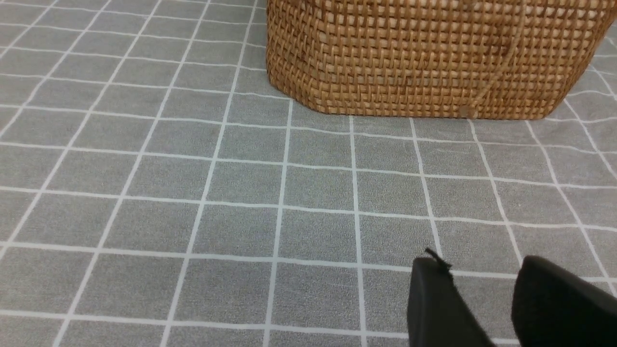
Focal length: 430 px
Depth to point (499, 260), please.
25.5 cm
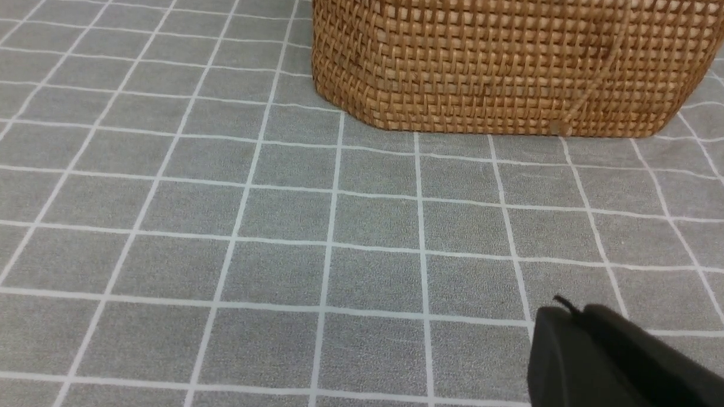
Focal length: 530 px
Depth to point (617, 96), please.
32.4 cm
